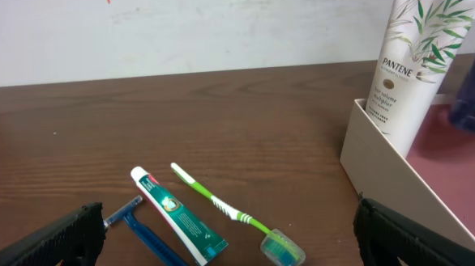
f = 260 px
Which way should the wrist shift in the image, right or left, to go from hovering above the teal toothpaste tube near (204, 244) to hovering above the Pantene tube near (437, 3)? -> right
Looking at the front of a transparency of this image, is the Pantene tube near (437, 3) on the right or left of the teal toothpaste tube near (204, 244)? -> right
